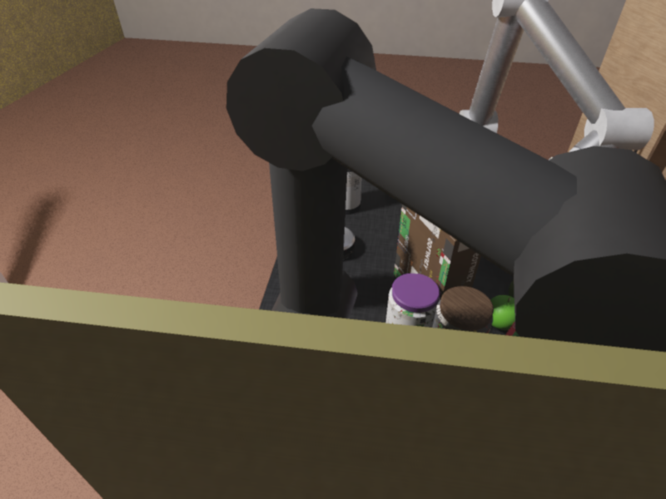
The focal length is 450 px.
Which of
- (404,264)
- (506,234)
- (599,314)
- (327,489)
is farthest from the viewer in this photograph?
(404,264)

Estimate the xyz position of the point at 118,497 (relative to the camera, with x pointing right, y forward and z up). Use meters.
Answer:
(-0.190, 0.397, -0.220)

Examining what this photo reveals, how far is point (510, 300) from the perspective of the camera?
0.781m

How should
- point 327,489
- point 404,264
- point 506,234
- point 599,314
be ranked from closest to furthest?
point 599,314, point 506,234, point 327,489, point 404,264

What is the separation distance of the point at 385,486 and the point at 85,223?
2.198m

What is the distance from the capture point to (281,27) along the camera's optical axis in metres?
0.385

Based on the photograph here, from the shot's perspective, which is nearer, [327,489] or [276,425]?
[276,425]

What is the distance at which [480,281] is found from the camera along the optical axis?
0.896 m

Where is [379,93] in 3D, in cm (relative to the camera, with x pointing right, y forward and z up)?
(3.4, 33.0, 11.5)

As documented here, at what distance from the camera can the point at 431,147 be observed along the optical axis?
30.5 cm

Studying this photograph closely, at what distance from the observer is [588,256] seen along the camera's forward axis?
23.0 cm

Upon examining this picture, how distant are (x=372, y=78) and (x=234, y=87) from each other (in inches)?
4.27

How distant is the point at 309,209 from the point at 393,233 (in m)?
0.592

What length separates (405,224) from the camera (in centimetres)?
80.3

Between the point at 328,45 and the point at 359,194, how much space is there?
0.695 meters

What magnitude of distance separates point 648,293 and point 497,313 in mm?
561

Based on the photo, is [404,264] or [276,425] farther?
[404,264]

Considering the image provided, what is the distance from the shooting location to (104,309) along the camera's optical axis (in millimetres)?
226

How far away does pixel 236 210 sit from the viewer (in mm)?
2184

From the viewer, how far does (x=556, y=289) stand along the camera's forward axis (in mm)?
248

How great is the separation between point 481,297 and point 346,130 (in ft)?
1.403

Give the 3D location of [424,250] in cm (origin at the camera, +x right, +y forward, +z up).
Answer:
(15.5, 76.4, -0.2)
